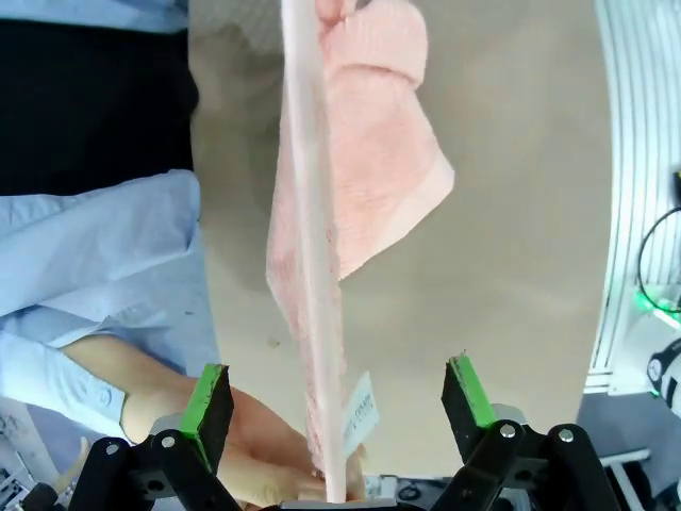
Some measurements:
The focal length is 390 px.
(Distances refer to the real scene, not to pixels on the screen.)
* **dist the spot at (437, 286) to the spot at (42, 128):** 52.9 cm
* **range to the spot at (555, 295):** 48.1 cm
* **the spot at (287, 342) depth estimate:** 57.6 cm
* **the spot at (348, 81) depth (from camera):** 37.1 cm
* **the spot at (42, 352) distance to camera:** 27.5 cm
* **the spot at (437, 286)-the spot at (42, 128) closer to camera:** the spot at (42, 128)
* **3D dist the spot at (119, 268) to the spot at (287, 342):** 27.7 cm
